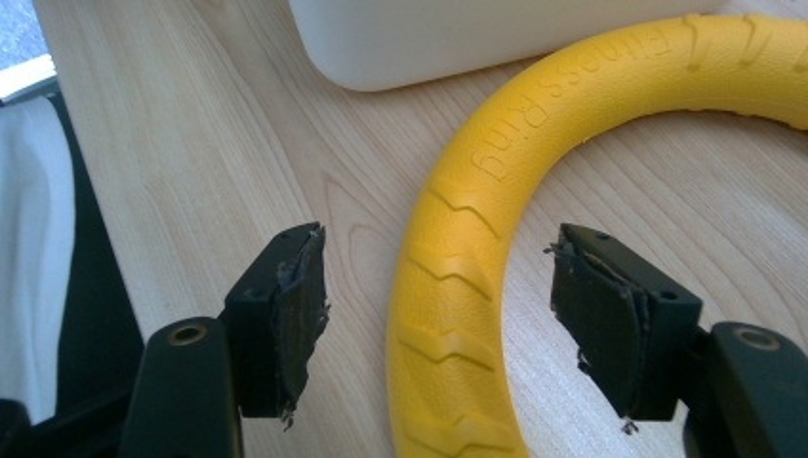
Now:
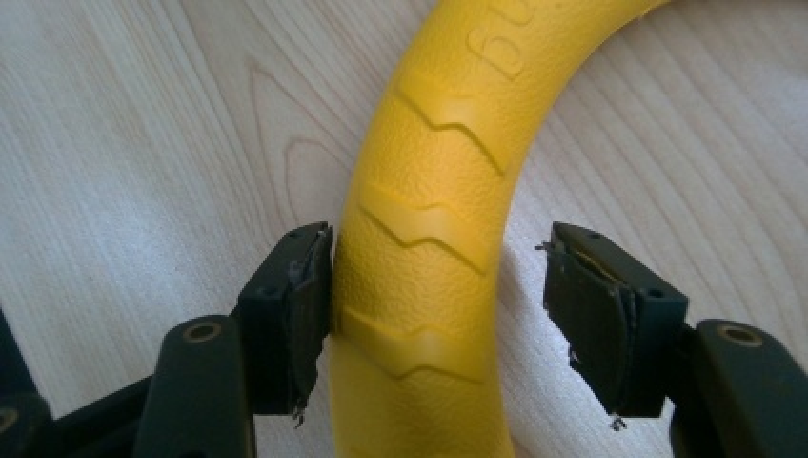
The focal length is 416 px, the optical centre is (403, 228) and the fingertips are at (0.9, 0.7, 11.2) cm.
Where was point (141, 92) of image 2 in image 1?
[251, 196]
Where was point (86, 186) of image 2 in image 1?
[210, 258]
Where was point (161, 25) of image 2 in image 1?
[266, 153]
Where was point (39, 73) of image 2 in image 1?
[184, 186]
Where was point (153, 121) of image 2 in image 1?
[258, 214]
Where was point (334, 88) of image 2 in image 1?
[383, 191]
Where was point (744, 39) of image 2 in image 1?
[665, 153]
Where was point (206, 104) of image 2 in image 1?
[295, 202]
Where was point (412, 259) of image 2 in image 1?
[444, 287]
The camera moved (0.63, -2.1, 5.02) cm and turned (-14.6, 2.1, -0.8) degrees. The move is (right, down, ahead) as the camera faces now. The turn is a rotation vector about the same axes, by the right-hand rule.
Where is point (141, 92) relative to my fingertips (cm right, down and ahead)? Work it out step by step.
Same point in image 1: (251, 196)
Lens distortion: small
With the camera's turn undone = (251, 196) rotated by (14.6, -2.1, 0.8) degrees = (226, 81)
Shift in x = 226 - 141 = 85 px
Pixels from centre = 226 - 403 = -177 px
Depth = (focal length · move right - pixels from centre · move ahead) / shift = (416 · 0.63 - (-177) · 5.02) / 85 = (262.08 - (-888.54)) / 85 = 1150.62 / 85 = 13.5 cm
Right of the camera = (x - centre x) · depth / focal length = (141 - 403) · 13.5 / 416 = -8.5 cm
Down from the camera = (y - centre y) · depth / focal length = (92 - 228) · 13.5 / 416 = -4.4 cm
Offset = (right, down, depth) - fingertips = (-8.5, -4.4, 13.5) - (0.9, 0.7, 11.2) = (-9.4, -5.1, 2.3) cm
Between the fingers? no
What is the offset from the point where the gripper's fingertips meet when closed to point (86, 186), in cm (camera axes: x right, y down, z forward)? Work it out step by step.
Same point in image 1: (210, 258)
Lens distortion: small
With the camera's turn undone = (210, 258) rotated by (14.6, -2.1, 0.8) degrees = (188, 148)
Shift in x = 188 - 86 = 102 px
Pixels from centre = 188 - 403 = -215 px
Depth = (focal length · move right - pixels from centre · move ahead) / shift = (416 · 0.63 - (-215) · 5.02) / 102 = (262.08 - (-1079.3)) / 102 = 1341.38 / 102 = 13.2 cm
Right of the camera = (x - centre x) · depth / focal length = (86 - 403) · 13.2 / 416 = -10.1 cm
Down from the camera = (y - centre y) · depth / focal length = (186 - 228) · 13.2 / 416 = -1.3 cm
Offset = (right, down, depth) - fingertips = (-10.1, -1.3, 13.2) - (0.9, 0.7, 11.2) = (-11.0, -2.0, 2.0) cm
Between the fingers? no
